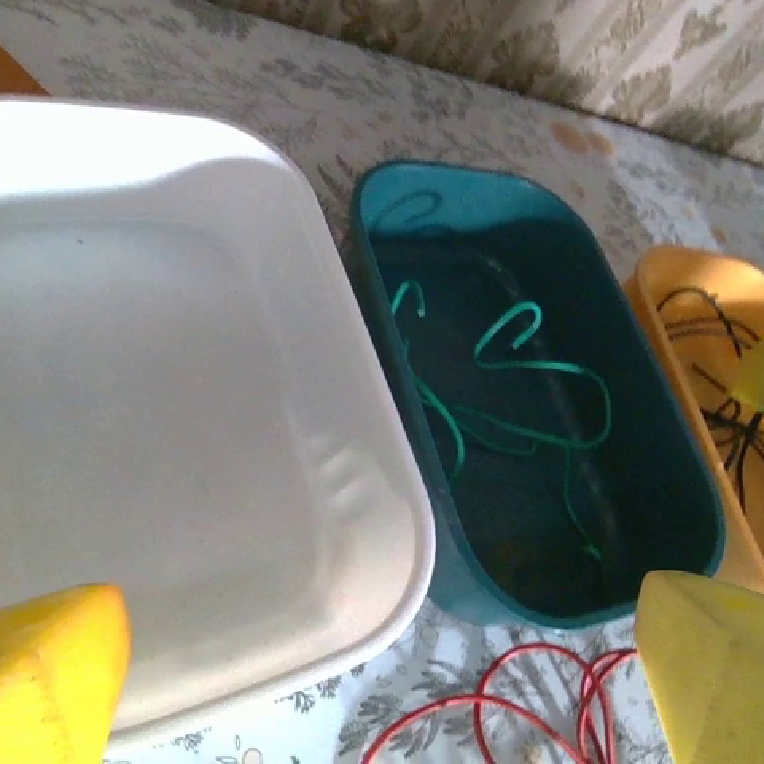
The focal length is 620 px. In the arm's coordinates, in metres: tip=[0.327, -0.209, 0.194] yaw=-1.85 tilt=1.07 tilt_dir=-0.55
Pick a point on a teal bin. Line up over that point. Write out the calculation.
Teal bin: at (535, 553)
Going straight down, the gripper lands at: (218, 686)
Offset right in the image ≈ 0.170 m
Offset up in the image ≈ 0.074 m
Image right, in the arm's axes = (cos(yaw), sin(yaw)) = (cos(-1.85), sin(-1.85)) = (-0.276, -0.961)
Image up, in the arm's axes = (-sin(yaw), cos(yaw)) = (0.961, -0.276)
Move = offset right × image right + offset up × image up = 0.170 × (-0.276, -0.961) + 0.074 × (0.961, -0.276) = (0.024, -0.184) m
Goal = tip + move = (0.327, -0.209) + (0.024, -0.184) = (0.351, -0.393) m
Distance to move = √(0.024² + (-0.184)²) = 0.186 m
Lined up before moving (within 0.02 m)? 0.186 ≥ 0.02, so no
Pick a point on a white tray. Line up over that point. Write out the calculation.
White tray: at (147, 405)
Going straight down, the gripper lands at: (218, 686)
Offset right in the image ≈ -0.034 m
Offset up in the image ≈ 0.117 m
Image right, in the arm's axes = (cos(yaw), sin(yaw)) = (cos(-1.85), sin(-1.85)) = (-0.276, -0.961)
Image up, in the arm's axes = (-sin(yaw), cos(yaw)) = (0.961, -0.276)
Move = offset right × image right + offset up × image up = -0.034 × (-0.276, -0.961) + 0.117 × (0.961, -0.276) = (0.122, 0.000) m
Goal = tip + move = (0.327, -0.209) + (0.122, 0.000) = (0.449, -0.209) m
Distance to move = √(0.122² + 0.000²) = 0.122 m
Lined up before moving (within 0.02 m)? 0.122 ≥ 0.02, so no
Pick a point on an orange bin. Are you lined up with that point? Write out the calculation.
Orange bin: at (699, 362)
Going straight down, the gripper lands at: (218, 686)
Offset right in the image ≈ 0.343 m
Offset up in the image ≈ 0.233 m
Image right, in the arm's axes = (cos(yaw), sin(yaw)) = (cos(-1.85), sin(-1.85)) = (-0.276, -0.961)
Image up, in the arm's axes = (-sin(yaw), cos(yaw)) = (0.961, -0.276)
Move = offset right × image right + offset up × image up = 0.343 × (-0.276, -0.961) + 0.233 × (0.961, -0.276) = (0.129, -0.394) m
Goal = tip + move = (0.327, -0.209) + (0.129, -0.394) = (0.456, -0.603) m
Distance to move = √(0.129² + (-0.394)²) = 0.415 m
Lined up (within 0.02 m)? 0.415 ≥ 0.02, so no
